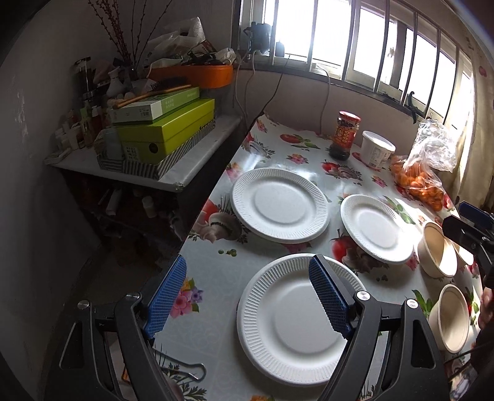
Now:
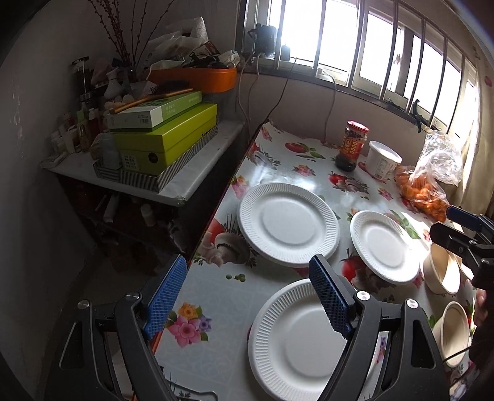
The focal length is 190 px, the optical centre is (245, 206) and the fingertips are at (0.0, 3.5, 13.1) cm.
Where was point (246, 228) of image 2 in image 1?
[238, 208]
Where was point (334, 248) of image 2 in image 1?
[324, 227]
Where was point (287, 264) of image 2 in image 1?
[276, 240]
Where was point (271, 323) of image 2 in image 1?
[260, 295]
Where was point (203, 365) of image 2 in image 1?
[193, 335]
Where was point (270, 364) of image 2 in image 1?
[259, 336]
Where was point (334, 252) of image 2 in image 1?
[324, 231]
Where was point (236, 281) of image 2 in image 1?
[228, 256]
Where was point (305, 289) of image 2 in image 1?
[294, 264]
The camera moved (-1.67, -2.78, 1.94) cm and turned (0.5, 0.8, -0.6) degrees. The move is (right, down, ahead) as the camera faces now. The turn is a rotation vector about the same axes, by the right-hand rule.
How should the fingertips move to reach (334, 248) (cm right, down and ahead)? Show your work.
Match in image 1: (324, 227)
Lens distortion: too large to triangulate
Depth ~ 26.9 cm
Right of the camera ~ 13.8 cm
Down from the camera ~ 6.5 cm
From the fingertips = (right, down, depth) - fingertips = (13.8, 6.5, 26.9) - (0.0, 3.5, 13.1) = (13.8, 3.0, 13.8) cm
Would the fingertips close on that exact spot? no
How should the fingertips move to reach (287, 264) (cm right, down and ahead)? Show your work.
Match in image 1: (276, 240)
Lens distortion: too large to triangulate
Depth ~ 24.5 cm
Right of the camera ~ 5.6 cm
Down from the camera ~ 7.8 cm
From the fingertips = (right, down, depth) - fingertips = (5.6, 7.8, 24.5) - (0.0, 3.5, 13.1) = (5.6, 4.3, 11.4) cm
Would the fingertips close on that exact spot? no
